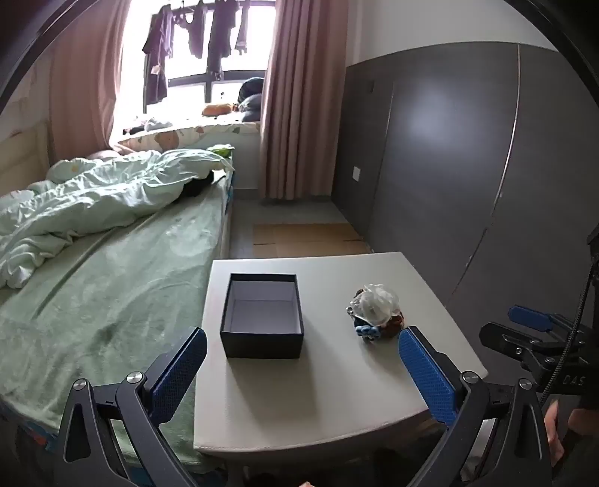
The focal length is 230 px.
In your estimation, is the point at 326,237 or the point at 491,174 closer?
the point at 491,174

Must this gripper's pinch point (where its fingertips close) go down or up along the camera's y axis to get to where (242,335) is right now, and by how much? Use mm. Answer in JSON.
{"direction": "down", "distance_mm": 53}

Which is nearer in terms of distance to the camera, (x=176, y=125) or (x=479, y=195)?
(x=479, y=195)

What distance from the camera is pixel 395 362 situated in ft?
0.966

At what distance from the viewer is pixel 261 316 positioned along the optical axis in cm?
35.0

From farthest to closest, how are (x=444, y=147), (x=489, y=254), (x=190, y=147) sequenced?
1. (x=190, y=147)
2. (x=444, y=147)
3. (x=489, y=254)

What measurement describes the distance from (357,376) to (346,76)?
1.865m

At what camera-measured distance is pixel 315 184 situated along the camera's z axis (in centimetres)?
175.9

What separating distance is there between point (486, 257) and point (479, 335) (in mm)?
641

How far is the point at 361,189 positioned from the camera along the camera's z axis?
1.377 metres

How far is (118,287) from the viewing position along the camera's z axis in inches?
13.85

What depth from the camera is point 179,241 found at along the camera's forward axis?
0.507 meters

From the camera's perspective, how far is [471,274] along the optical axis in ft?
2.070

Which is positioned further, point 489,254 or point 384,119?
point 384,119

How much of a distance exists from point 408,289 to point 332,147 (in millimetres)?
1490

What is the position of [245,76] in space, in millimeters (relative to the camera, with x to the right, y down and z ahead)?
(-603, -1996, 1863)

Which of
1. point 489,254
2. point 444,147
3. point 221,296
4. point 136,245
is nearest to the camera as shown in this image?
point 221,296

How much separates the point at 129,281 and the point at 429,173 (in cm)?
104.1

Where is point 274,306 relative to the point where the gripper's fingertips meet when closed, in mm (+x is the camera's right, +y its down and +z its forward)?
(-43, 41, 239)

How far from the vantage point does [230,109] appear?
6.059 feet

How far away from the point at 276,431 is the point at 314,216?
5.070 feet

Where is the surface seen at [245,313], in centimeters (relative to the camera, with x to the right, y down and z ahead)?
(-8.8, 8.3, 35.2)

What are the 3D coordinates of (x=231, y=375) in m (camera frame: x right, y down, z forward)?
(-0.091, 0.149, 0.263)

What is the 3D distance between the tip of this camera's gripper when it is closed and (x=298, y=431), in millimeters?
178

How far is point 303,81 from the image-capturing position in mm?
1240

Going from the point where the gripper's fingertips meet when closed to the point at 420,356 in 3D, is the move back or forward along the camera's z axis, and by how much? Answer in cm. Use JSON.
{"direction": "back", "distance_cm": 4.9}

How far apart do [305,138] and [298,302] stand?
1.505 m
